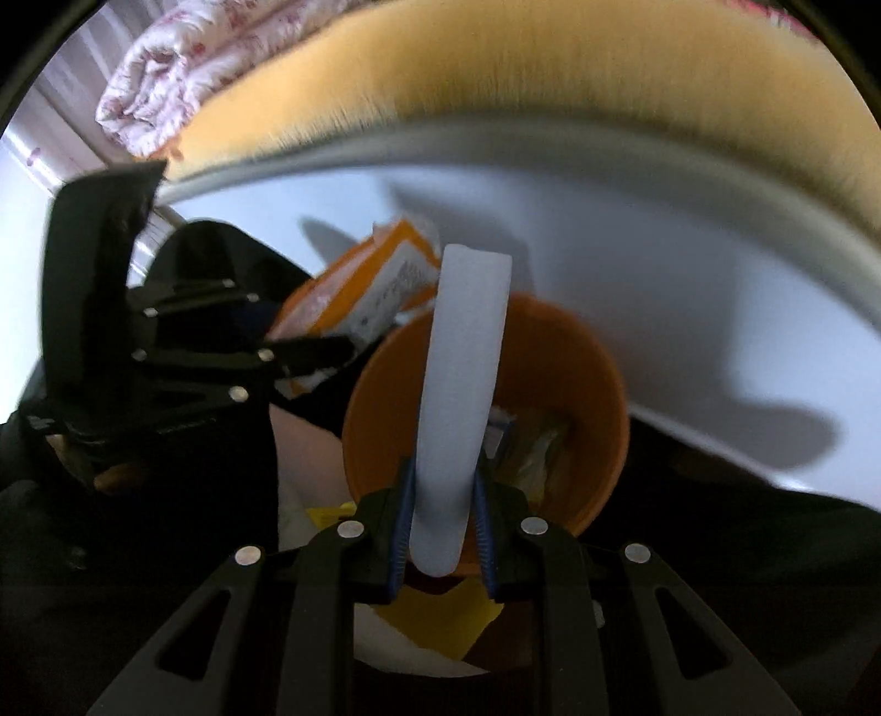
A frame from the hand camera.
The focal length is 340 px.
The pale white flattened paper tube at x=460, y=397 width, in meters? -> 0.022 meters.
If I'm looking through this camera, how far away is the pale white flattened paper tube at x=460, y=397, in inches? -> 4.0 inches.
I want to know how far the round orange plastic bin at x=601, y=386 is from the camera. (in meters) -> 0.264 meters.
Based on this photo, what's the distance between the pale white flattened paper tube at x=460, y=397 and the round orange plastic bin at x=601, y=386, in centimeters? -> 20.6 centimeters.
